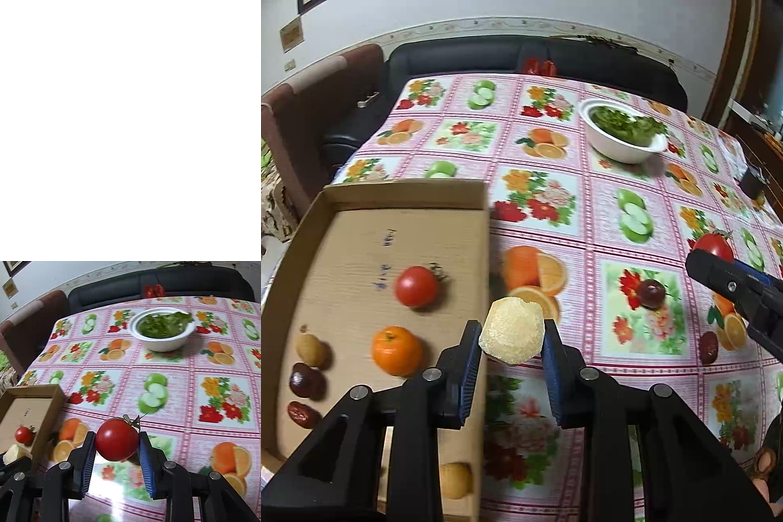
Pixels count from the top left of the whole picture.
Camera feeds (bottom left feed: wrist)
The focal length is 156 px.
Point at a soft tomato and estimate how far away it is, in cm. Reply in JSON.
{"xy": [116, 439], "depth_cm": 10.5}
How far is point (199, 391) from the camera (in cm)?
22.8
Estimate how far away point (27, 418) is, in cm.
29.9
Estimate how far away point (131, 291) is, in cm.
115.6
